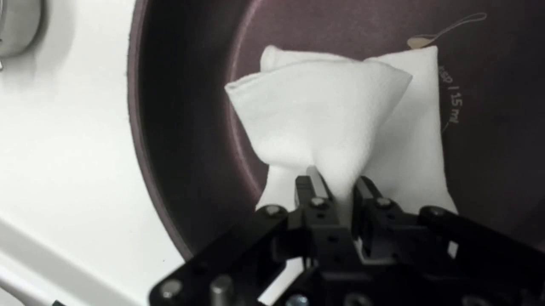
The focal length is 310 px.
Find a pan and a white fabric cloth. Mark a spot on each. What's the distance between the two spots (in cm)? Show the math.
Pan: pixel (199, 39), depth ≈ 18.6 cm
White fabric cloth: pixel (337, 114), depth ≈ 14.6 cm
Offset in the image plane ≈ 8.9 cm
Depth offset = 18.6 - 14.6 = 4.0 cm
Distance = √(offset in the image plane² + depth offset²) = √(8.9² + 4.0²) = 9.8 cm
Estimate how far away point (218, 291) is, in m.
0.086
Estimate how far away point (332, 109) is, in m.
0.147
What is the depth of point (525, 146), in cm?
18.2
